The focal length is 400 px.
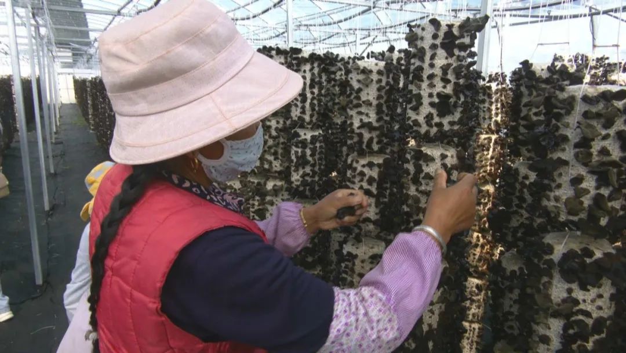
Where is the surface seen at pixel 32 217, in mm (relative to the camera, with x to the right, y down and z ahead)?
(-2468, 359, 3520)

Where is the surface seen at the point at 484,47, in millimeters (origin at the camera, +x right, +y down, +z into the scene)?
(1276, -961, 2984)

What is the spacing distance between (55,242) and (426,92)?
15.3ft

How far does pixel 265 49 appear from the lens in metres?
2.66

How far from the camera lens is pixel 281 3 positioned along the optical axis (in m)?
9.00

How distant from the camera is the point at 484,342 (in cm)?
200

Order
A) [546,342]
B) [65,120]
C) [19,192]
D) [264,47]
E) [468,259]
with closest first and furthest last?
[546,342], [468,259], [264,47], [19,192], [65,120]

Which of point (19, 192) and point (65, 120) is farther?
point (65, 120)

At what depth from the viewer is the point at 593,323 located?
1.06 metres

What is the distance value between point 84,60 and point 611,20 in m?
23.5

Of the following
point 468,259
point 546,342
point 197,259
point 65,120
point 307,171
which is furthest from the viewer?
point 65,120

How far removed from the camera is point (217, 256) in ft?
2.40

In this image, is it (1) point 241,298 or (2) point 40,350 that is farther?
(2) point 40,350

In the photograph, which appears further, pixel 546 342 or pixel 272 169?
pixel 272 169

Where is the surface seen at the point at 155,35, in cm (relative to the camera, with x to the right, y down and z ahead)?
(-29, -26, 75)

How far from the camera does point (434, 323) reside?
1513 millimetres

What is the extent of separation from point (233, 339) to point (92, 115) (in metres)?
14.1

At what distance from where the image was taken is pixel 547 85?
114cm

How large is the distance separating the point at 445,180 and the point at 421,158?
0.35 metres

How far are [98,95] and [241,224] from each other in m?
10.4

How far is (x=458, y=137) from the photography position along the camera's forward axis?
1.43 m

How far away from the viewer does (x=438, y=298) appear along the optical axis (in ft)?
4.88

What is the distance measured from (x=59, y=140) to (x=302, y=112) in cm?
1249
